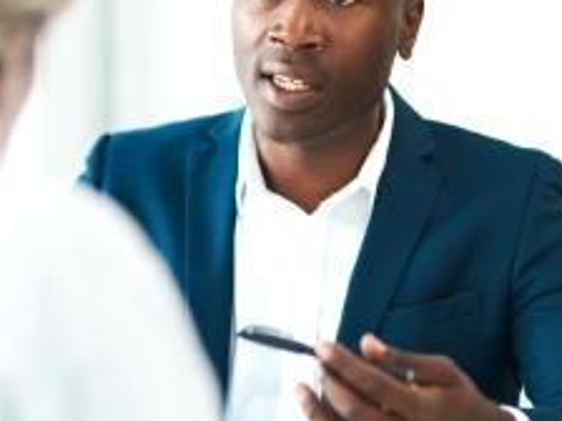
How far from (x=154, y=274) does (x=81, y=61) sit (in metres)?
7.95

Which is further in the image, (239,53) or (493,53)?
(493,53)

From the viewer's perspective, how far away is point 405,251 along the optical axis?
546cm

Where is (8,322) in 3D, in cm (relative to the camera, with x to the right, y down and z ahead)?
(-17, 7, 252)

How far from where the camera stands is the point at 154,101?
11.4 m

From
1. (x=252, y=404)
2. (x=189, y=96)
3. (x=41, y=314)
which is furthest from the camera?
(x=189, y=96)

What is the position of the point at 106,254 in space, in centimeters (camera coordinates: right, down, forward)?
(-11, 3, 257)

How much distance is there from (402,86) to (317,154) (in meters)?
5.94

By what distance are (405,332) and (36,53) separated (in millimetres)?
2511

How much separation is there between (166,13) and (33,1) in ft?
28.3

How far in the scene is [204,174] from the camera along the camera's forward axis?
5.64 m

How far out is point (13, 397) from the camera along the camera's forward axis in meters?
2.53

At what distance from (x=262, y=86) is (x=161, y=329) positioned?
2919 mm

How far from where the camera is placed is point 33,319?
2526 millimetres

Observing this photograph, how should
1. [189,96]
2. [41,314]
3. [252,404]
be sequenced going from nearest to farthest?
[41,314] → [252,404] → [189,96]

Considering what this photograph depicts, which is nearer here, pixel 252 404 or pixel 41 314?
pixel 41 314

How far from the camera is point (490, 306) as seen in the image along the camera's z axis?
5485 millimetres

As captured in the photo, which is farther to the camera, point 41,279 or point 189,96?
point 189,96

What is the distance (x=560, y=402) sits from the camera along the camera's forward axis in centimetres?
525

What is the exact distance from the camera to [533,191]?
561cm

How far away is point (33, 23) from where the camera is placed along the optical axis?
9.14 feet

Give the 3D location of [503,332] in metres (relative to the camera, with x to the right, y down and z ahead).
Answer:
(0.30, 0.16, 5.52)

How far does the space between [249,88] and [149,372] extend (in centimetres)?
300
